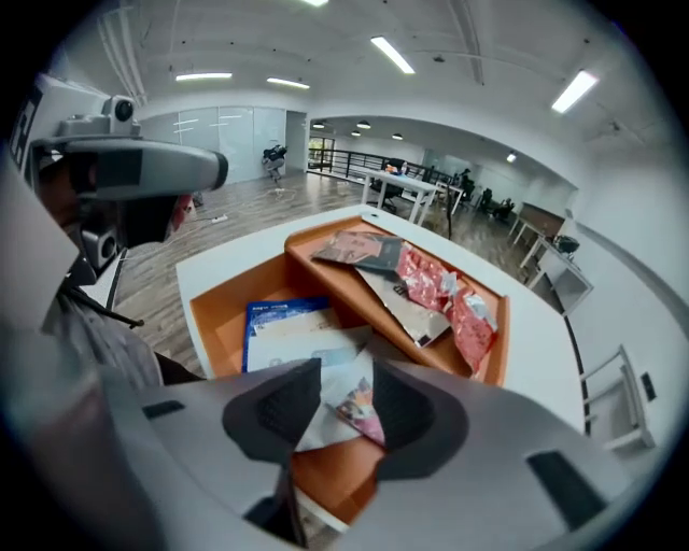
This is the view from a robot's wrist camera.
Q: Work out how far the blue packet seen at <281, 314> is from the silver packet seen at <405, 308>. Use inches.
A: It's about 5.0 in.
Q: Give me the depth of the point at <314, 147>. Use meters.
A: Approximately 4.579 m.
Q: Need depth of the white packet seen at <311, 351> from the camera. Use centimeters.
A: It's about 14.4 cm away.
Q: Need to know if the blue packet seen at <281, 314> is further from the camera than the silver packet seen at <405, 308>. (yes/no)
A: yes
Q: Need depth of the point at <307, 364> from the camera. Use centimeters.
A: 9.5 cm or so.
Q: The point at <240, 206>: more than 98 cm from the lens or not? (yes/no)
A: yes
